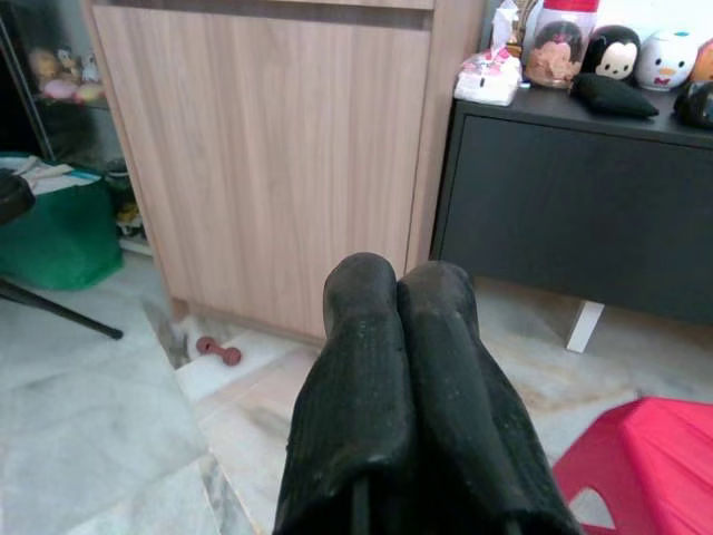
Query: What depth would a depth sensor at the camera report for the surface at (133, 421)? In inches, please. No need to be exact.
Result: 32 inches
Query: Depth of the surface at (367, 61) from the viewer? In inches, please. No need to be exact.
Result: 23 inches
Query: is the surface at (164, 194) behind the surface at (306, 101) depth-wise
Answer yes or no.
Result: yes
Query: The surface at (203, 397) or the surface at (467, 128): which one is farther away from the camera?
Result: the surface at (203, 397)
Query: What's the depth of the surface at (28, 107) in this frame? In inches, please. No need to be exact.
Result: 42 inches
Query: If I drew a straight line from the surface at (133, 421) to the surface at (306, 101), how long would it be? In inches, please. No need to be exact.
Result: 25 inches
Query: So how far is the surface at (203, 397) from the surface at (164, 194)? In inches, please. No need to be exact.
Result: 15 inches
